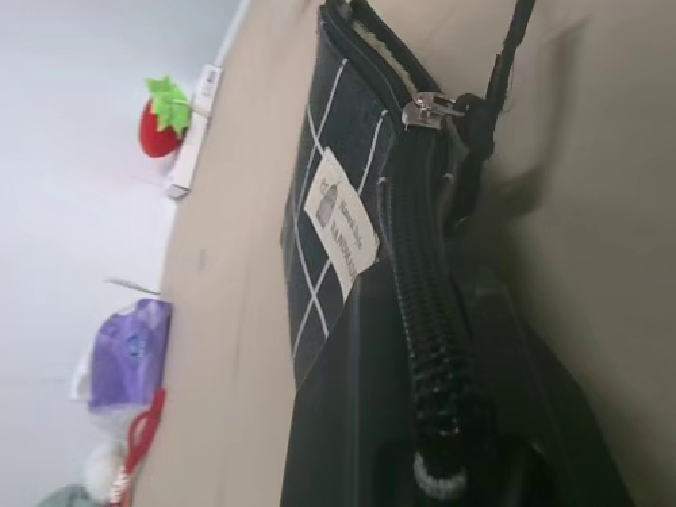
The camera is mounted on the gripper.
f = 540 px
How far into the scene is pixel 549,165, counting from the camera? Around 11.4 centimetres.
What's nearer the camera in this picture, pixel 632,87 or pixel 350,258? Pixel 632,87 is closer.
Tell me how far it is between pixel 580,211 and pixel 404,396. It comes to 6.3 centimetres.
